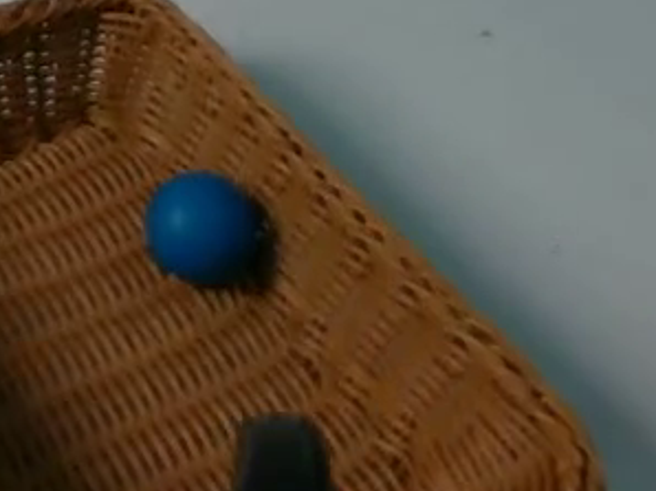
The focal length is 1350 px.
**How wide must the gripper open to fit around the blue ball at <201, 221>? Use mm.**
45 millimeters

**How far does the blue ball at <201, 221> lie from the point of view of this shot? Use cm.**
The blue ball at <201, 221> sits about 51.7 centimeters away.

